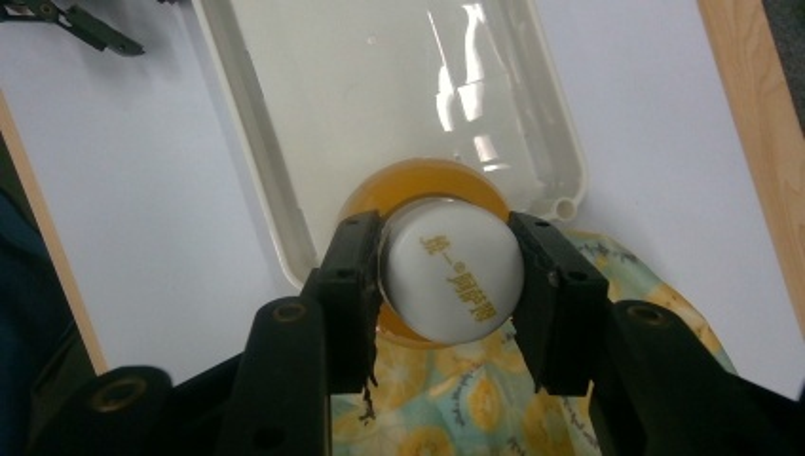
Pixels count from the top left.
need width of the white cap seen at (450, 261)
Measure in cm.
about 3.2 cm
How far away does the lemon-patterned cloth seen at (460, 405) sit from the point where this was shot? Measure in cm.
about 29.9 cm
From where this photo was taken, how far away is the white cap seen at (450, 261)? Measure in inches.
about 3.6 in
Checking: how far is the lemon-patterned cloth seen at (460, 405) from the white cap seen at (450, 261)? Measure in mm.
about 243 mm
